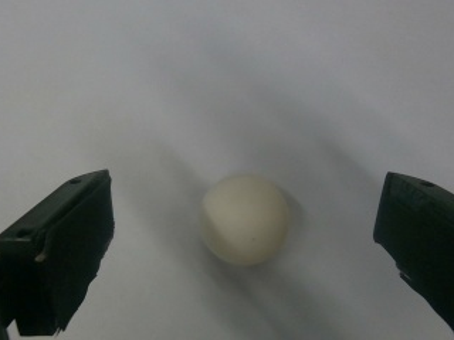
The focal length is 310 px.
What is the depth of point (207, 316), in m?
0.148
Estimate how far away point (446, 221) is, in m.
0.068
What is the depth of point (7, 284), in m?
0.060
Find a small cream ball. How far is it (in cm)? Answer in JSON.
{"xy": [243, 218], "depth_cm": 12.1}
